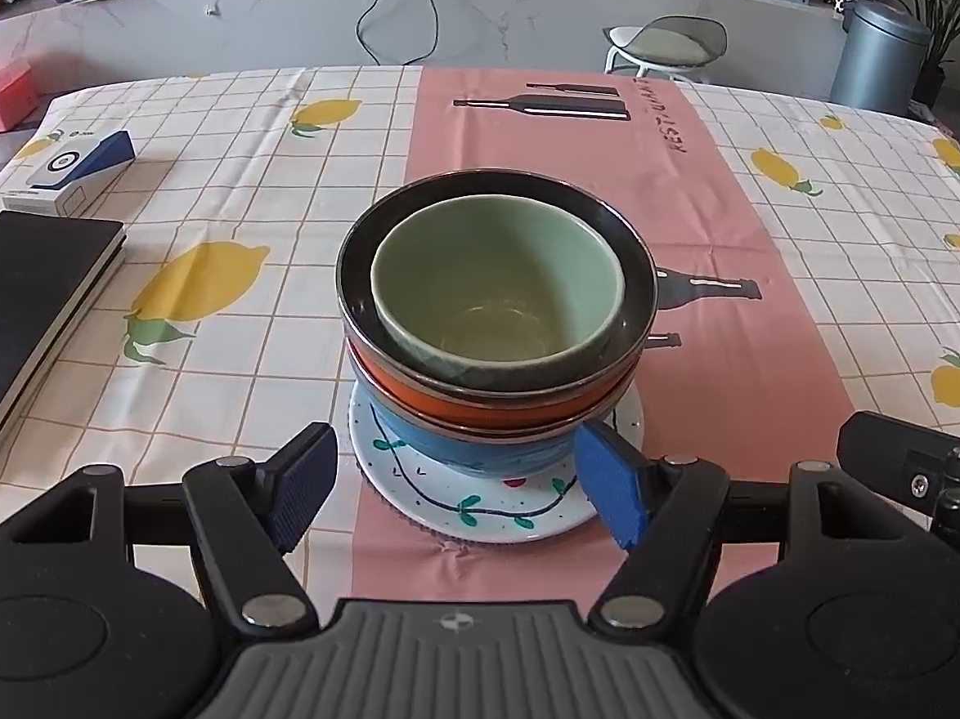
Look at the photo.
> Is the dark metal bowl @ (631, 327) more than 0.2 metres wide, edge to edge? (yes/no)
no
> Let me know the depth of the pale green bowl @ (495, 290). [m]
0.262
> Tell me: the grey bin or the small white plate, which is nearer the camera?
small white plate
